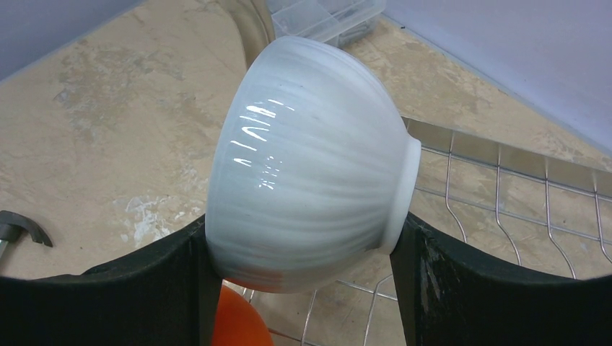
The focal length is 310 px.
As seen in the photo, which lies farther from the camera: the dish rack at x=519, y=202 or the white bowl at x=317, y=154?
dish rack
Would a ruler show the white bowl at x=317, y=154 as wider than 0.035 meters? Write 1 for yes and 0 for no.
1
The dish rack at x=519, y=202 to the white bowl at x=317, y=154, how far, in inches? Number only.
10.7
